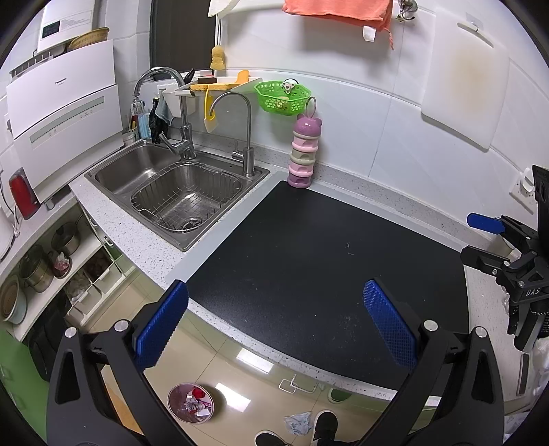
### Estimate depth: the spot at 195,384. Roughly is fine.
0.68m.

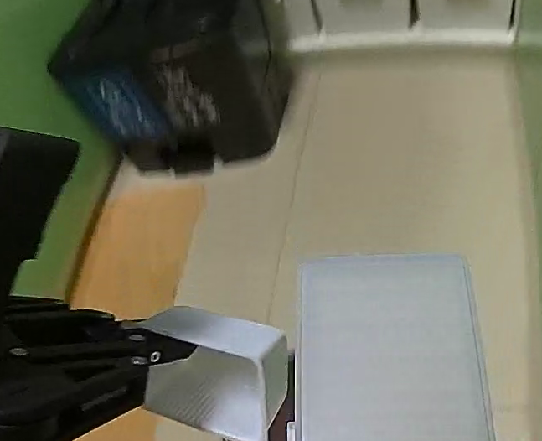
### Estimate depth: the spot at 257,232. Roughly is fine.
1.00m.

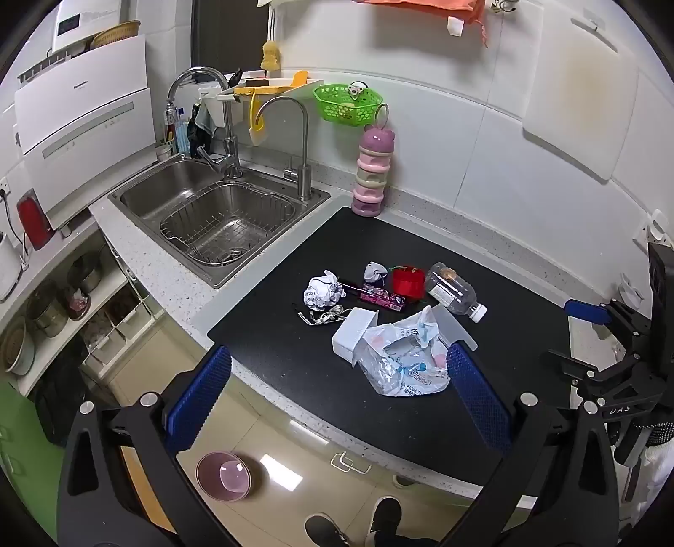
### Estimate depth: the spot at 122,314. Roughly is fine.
1.02m.

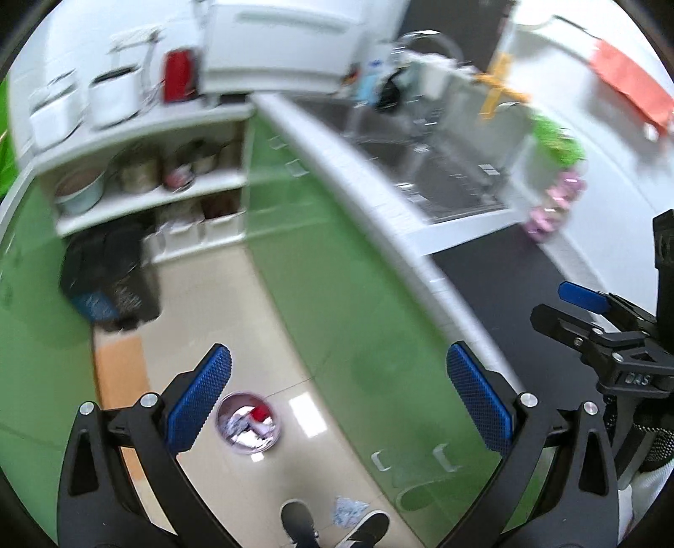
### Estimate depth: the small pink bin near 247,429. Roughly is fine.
0.79m.

